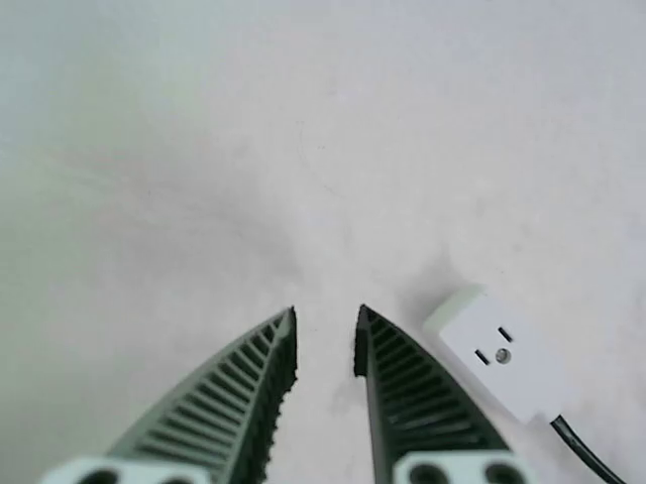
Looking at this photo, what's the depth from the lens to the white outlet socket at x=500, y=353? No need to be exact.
16 centimeters
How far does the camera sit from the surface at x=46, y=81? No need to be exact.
17 centimeters
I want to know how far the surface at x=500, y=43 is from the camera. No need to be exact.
17 centimeters
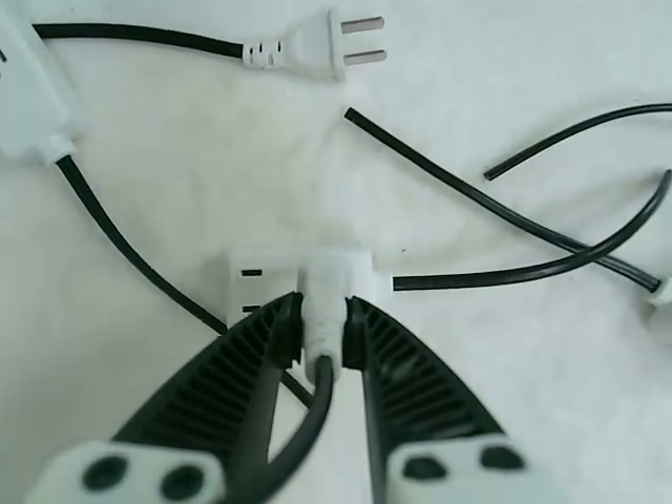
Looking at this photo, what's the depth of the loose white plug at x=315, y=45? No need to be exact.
19 centimeters
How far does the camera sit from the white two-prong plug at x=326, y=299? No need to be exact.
13 centimeters
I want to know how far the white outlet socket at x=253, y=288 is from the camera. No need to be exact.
18 centimeters
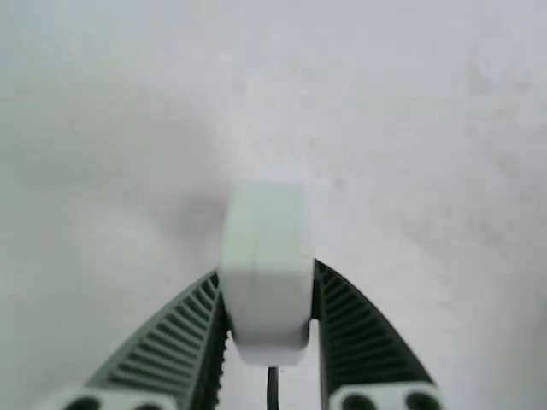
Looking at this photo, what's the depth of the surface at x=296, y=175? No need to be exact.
13 centimeters
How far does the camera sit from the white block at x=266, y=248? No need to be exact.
9 centimeters
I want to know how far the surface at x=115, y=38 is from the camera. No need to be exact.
10 centimeters
